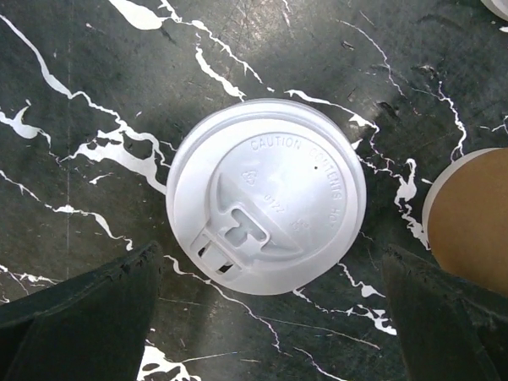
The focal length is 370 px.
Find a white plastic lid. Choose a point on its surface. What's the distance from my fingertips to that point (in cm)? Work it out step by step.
Where the fingertips would meet: pixel (271, 249), depth ≈ 14.9 cm
White plastic lid: pixel (267, 186), depth ≈ 15.4 cm
Forward = object depth − fingertip depth = 15.4 − 14.9 = 0.5 cm
Right of the fingertips ≈ -0.2 cm
Down from the fingertips ≈ -2.6 cm
Straight-line distance = √(forward² + right² + down²) = √(0.5² + (-0.2)² + (-2.6)²) = 2.7 cm
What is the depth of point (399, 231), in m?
0.18
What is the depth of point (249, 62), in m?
0.15
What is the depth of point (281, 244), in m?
0.16
